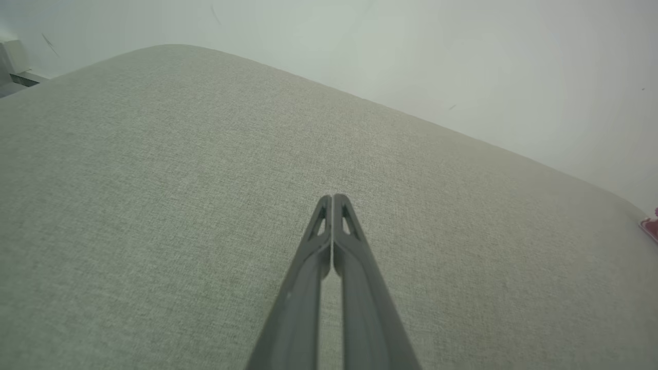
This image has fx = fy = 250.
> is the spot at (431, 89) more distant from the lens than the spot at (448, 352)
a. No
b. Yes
b. Yes
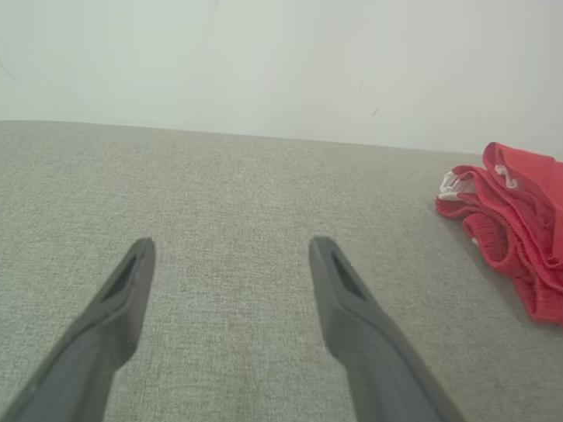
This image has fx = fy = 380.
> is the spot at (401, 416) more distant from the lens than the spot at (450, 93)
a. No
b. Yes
a. No
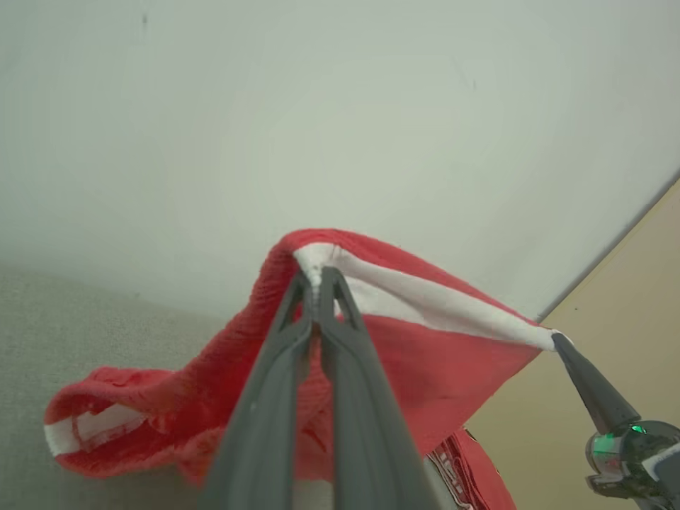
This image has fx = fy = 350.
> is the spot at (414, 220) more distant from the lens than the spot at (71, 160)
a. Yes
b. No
a. Yes
